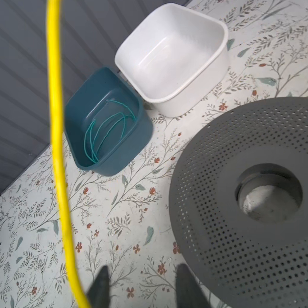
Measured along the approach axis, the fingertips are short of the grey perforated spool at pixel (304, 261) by 4.3 cm.
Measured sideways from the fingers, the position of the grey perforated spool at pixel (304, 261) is 12.6 cm to the right.
